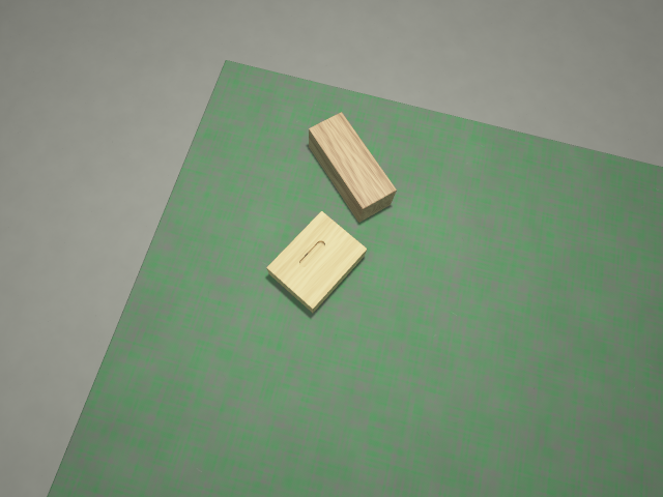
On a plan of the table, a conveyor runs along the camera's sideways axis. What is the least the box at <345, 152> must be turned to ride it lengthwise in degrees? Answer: 59
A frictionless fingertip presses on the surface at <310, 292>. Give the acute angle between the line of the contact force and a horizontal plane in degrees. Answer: 90
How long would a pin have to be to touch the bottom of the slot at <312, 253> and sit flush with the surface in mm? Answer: 7
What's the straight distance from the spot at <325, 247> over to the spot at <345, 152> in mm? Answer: 129
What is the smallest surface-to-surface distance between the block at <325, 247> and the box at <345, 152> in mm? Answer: 31
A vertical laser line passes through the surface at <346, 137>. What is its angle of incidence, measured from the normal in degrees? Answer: 0
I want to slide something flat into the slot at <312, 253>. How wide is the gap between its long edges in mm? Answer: 11
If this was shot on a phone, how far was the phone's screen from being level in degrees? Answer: 17
